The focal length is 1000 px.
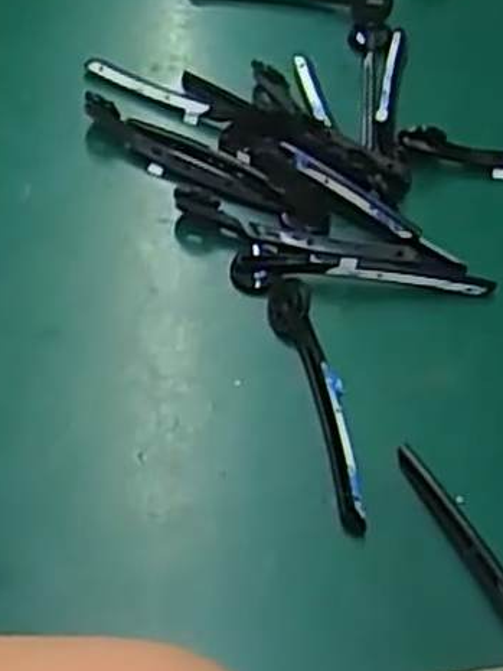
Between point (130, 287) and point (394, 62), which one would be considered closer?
point (130, 287)

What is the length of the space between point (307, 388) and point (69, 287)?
0.076 meters

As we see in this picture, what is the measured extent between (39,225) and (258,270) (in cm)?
6.9

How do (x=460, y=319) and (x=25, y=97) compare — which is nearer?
(x=460, y=319)

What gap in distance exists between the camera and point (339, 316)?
0.937ft

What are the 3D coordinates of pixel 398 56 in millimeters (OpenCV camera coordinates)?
(50, -95, 345)

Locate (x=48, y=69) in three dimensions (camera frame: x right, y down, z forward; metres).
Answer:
(-0.071, -0.092, 0.346)

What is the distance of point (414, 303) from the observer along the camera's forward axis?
0.288m

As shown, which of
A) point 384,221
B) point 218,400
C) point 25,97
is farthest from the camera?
point 25,97

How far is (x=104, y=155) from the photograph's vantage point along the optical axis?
1.054 ft

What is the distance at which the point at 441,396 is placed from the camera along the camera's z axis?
0.280 meters

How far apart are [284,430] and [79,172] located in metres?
0.115

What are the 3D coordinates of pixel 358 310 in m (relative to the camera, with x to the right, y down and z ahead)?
(0.030, -0.007, 0.288)

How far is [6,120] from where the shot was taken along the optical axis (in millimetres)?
330

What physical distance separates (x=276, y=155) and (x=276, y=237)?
0.091 ft

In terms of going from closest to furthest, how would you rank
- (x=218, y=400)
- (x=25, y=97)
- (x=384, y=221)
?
1. (x=218, y=400)
2. (x=384, y=221)
3. (x=25, y=97)

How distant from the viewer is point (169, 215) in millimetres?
300

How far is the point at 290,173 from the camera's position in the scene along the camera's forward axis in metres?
0.304

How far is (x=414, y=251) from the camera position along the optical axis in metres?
0.293

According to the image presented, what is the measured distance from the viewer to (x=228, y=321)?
282 millimetres

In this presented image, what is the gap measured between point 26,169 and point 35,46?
6.2 cm

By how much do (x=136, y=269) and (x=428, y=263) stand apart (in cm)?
8.5
